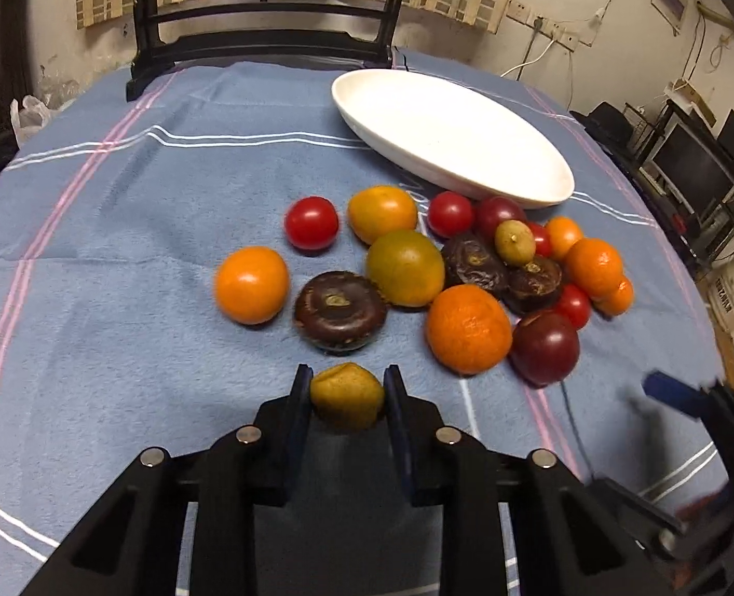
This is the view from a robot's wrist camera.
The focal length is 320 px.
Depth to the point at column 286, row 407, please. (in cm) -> 9.0 centimeters.
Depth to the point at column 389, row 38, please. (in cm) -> 32.4 centimeters.
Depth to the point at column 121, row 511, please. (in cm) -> 4.3 centimeters.
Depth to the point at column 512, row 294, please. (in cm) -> 17.6 centimeters.
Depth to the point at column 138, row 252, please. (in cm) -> 14.7 centimeters.
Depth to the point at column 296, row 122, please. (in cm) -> 25.7 centimeters.
